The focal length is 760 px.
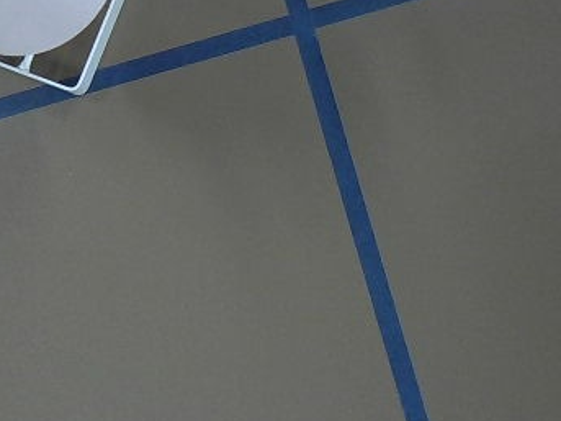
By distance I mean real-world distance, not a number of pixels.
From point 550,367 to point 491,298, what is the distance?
0.136 feet

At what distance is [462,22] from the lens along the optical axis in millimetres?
362

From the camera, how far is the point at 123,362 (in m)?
0.362

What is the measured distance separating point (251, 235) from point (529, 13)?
16.9cm

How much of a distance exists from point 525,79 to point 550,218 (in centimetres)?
6.6

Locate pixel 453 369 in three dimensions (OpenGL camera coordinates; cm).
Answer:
(8.1, -7.4, -36.3)

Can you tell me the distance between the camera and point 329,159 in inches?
14.26

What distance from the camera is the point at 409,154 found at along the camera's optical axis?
0.362m

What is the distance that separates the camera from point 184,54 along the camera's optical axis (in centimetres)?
36.2

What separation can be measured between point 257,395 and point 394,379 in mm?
65

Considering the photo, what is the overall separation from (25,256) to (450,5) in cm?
23.6

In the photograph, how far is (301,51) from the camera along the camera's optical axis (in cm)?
36.2

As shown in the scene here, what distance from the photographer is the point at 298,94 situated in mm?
362

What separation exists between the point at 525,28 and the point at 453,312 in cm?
13.8

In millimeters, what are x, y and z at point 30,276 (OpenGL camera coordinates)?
(-120, -31, -361)

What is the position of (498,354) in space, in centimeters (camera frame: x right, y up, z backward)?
(10.1, -6.7, -36.3)

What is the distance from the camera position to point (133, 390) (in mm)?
362

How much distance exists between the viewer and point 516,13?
36.3cm
